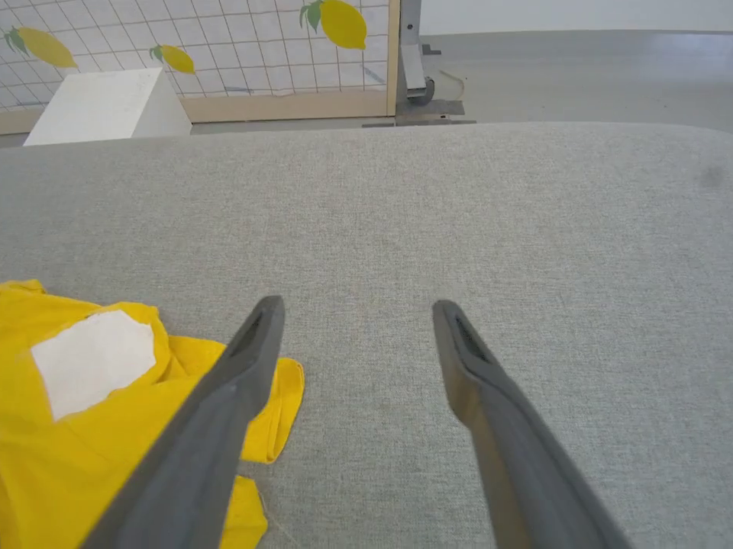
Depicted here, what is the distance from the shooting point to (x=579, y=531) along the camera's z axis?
0.05 m

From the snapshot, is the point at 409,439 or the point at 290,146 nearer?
the point at 409,439

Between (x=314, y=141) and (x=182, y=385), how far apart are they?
22.1 centimetres

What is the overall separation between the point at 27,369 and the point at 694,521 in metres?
0.35

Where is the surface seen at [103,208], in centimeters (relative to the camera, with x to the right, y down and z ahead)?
(-20.1, -5.0, 27.3)

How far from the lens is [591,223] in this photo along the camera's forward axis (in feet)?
0.87

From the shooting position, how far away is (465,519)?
17.7cm

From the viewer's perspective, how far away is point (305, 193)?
11.00 inches

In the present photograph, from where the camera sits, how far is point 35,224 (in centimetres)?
26.6

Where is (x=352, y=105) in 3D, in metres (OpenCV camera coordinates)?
(-0.031, -0.375, 0.832)

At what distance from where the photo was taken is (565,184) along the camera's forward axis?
0.937ft

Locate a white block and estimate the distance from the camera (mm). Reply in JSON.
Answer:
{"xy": [100, 107], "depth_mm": 684}

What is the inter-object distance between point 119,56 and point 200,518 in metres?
0.94

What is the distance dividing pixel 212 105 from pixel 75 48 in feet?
0.90

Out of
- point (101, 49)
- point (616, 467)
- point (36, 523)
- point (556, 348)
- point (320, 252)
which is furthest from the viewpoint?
point (101, 49)

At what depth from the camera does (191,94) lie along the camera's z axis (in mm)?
794

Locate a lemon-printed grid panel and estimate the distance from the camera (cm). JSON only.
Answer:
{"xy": [199, 30], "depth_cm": 67.6}

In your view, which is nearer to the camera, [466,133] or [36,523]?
[36,523]

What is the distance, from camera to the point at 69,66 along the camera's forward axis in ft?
2.37
